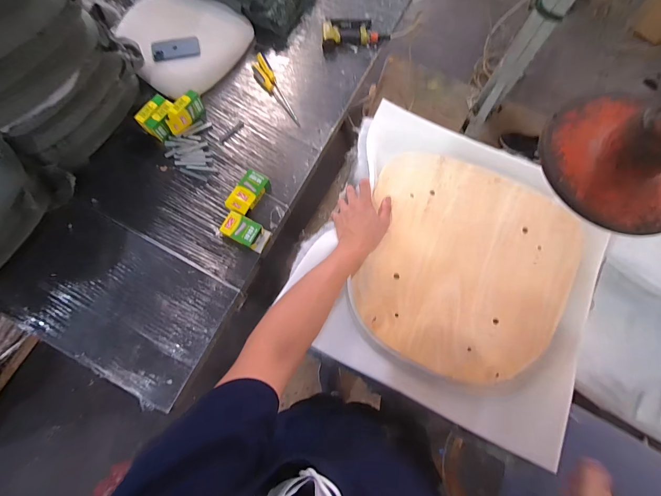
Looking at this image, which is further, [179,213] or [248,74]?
[248,74]

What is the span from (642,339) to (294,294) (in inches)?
65.56

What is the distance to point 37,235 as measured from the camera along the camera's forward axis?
3.109 ft

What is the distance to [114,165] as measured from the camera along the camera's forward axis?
1.012 meters

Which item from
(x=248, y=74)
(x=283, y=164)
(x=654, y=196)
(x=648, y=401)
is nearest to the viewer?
(x=654, y=196)

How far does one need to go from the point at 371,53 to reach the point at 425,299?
101.3 cm

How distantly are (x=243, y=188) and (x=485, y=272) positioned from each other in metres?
0.715

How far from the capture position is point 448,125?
1.704 metres

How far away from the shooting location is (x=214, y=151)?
3.312 ft

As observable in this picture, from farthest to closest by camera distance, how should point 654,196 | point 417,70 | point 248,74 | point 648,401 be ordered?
point 417,70 → point 648,401 → point 248,74 → point 654,196

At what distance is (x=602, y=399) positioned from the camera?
4.361 feet

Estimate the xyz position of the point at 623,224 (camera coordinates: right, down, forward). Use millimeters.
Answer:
(253, -21, 258)

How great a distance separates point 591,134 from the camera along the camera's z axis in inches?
11.06

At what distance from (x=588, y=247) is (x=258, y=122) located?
99.3cm

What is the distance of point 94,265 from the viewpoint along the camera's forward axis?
38.28 inches

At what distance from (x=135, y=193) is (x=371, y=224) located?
0.860 metres

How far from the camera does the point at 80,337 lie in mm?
904

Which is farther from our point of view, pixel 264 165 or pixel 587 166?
pixel 264 165

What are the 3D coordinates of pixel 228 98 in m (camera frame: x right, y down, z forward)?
(-0.365, -0.535, 1.076)

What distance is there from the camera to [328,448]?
0.459m

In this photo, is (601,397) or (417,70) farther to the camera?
(417,70)

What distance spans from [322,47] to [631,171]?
1171mm

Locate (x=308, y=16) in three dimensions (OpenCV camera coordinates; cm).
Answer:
(-8.6, -91.5, 118.7)
